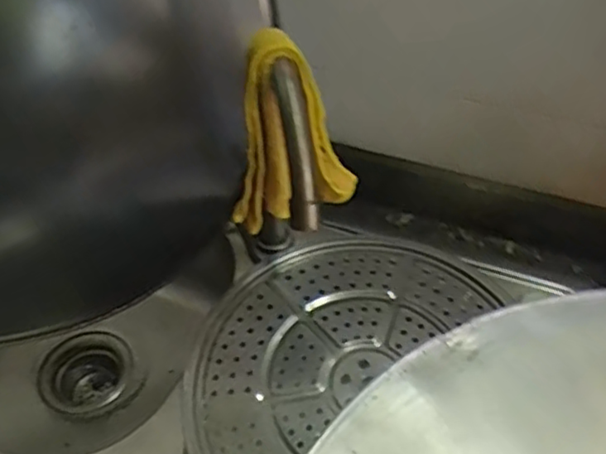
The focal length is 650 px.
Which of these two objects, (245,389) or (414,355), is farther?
(245,389)

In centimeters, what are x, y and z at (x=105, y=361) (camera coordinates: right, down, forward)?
(-25.3, 17.2, 83.0)

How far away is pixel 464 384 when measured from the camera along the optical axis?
0.431 m

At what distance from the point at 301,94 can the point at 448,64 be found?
1.409 ft

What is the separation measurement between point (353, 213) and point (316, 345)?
0.617 feet

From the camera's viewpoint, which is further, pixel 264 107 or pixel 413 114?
pixel 413 114

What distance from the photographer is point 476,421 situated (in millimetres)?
414

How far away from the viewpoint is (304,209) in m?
0.424

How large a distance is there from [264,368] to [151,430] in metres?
0.113

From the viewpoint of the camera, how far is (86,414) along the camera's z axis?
74.8cm

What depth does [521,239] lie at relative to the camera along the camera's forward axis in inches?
27.71

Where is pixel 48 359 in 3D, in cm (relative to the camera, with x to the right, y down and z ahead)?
(-30.8, 16.1, 78.3)

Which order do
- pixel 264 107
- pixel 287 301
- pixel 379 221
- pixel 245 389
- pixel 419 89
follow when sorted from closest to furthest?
pixel 264 107 < pixel 245 389 < pixel 287 301 < pixel 379 221 < pixel 419 89

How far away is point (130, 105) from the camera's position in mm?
966

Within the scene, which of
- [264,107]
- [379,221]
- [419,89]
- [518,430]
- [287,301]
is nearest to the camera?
[518,430]

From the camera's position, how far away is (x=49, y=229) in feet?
2.788

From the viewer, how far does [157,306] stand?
2.624ft

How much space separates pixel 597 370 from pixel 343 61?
0.447 m

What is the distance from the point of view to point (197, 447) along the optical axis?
556 mm

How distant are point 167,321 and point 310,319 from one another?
248 millimetres

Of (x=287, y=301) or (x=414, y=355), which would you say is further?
(x=287, y=301)

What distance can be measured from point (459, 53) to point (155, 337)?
0.519 meters

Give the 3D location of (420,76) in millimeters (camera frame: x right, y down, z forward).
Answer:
(147, -187, 808)
